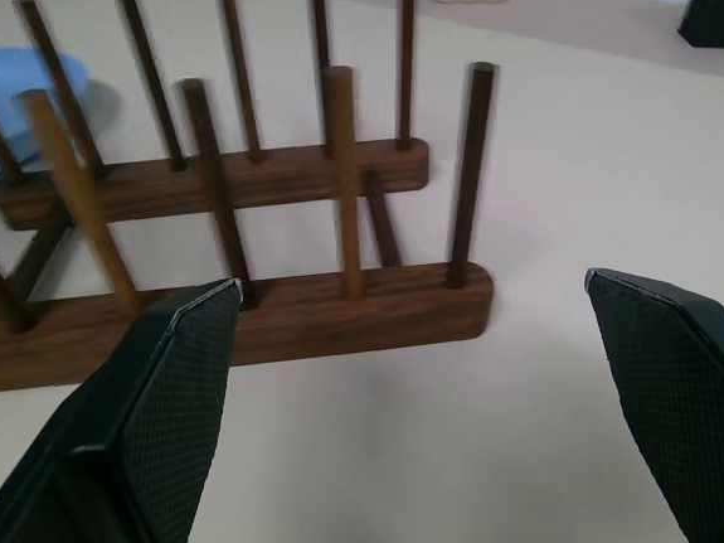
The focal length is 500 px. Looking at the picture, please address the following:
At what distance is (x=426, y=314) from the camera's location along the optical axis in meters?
0.176

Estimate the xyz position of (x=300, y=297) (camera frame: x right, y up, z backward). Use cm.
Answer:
(-2.2, -0.9, -17.8)

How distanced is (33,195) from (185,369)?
0.214 meters

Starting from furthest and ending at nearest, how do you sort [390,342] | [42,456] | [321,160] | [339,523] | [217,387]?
[321,160]
[390,342]
[339,523]
[217,387]
[42,456]

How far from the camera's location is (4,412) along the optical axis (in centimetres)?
17.0

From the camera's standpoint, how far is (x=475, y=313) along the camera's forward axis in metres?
0.178

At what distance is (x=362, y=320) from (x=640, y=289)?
0.104m

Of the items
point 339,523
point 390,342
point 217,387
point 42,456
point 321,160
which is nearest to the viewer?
point 42,456

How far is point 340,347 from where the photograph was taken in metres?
0.179

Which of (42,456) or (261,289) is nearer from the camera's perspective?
(42,456)

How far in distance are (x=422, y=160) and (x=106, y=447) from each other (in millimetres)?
222

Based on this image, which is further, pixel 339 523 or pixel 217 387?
pixel 339 523

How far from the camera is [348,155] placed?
14.2 cm

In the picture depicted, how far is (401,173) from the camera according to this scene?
10.04 inches

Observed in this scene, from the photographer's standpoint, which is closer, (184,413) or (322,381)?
(184,413)

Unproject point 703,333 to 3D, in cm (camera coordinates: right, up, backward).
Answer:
(4.8, -0.9, -6.8)

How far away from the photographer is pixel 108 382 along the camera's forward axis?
64 millimetres

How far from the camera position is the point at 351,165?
0.473 ft

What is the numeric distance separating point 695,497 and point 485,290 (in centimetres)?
11.1

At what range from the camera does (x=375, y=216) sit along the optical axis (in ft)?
0.747

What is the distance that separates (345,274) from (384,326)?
0.024 m

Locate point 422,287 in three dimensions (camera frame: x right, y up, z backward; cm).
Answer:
(2.2, -0.6, -18.0)
